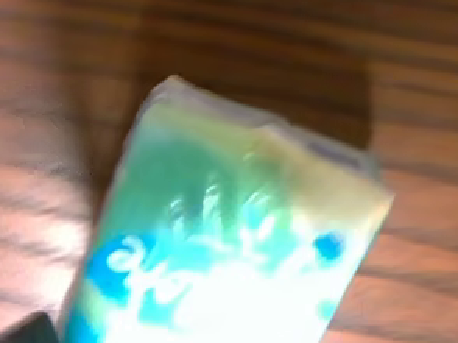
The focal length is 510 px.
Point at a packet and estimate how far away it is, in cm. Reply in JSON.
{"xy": [246, 209], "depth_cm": 9.2}
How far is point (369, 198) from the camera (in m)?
0.10
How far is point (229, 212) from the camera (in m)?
0.09
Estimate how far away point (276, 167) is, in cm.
9.3
